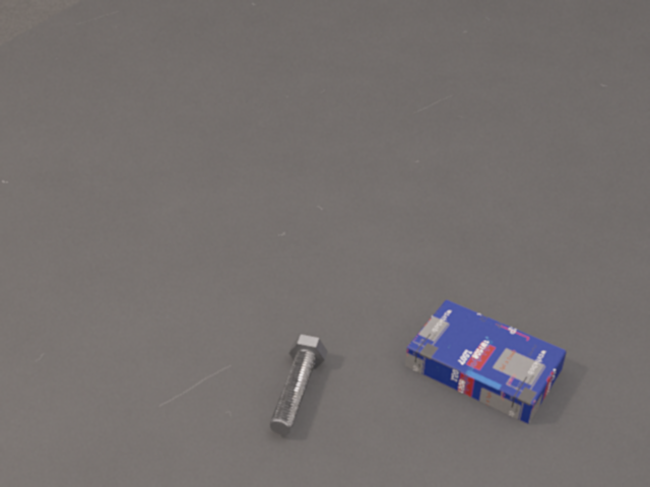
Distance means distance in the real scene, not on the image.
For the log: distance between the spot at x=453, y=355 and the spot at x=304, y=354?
3.3 inches
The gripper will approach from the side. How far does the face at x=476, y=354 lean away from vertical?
90 degrees
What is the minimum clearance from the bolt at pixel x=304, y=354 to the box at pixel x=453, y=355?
1.8 inches
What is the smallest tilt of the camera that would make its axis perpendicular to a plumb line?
39 degrees
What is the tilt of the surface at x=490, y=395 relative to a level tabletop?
90 degrees
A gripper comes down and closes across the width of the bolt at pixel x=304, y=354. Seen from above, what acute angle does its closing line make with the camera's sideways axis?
14 degrees
